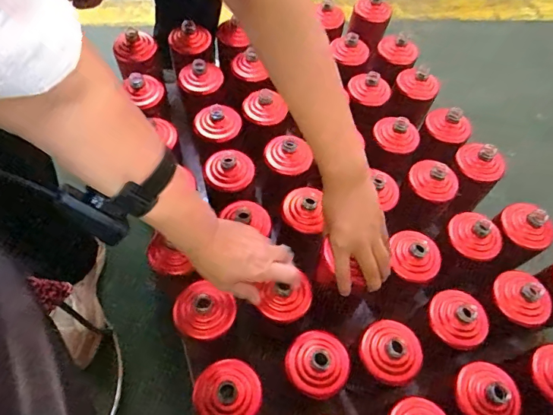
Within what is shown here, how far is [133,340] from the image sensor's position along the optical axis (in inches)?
33.97

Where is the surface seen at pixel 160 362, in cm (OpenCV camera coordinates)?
(-23.4, 31.3, 85.5)

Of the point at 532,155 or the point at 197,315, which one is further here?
the point at 532,155

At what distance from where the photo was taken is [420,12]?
1379 millimetres

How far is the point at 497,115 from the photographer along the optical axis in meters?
1.269

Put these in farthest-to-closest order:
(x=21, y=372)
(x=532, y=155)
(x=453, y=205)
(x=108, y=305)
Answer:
(x=532, y=155), (x=108, y=305), (x=453, y=205), (x=21, y=372)

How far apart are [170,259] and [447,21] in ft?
3.992

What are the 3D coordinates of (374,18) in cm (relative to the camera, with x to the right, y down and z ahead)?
(21.6, -41.7, 93.6)

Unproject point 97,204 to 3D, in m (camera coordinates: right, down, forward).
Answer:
(-0.165, -0.003, 0.390)

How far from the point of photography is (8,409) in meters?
0.308

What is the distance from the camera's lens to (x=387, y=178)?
2.223 ft

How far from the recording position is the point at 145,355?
33.78 inches

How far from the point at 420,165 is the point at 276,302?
0.334m

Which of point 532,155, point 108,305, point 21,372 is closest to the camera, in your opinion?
point 21,372

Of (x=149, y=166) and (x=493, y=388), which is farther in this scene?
(x=493, y=388)

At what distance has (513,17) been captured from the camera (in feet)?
4.531

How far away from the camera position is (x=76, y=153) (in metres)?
0.338

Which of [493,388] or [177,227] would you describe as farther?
[493,388]

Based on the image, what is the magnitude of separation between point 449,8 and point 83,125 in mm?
1412

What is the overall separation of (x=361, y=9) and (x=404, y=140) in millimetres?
364

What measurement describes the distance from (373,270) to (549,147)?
966mm

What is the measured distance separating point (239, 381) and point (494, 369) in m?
0.327

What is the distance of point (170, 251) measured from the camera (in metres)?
0.591
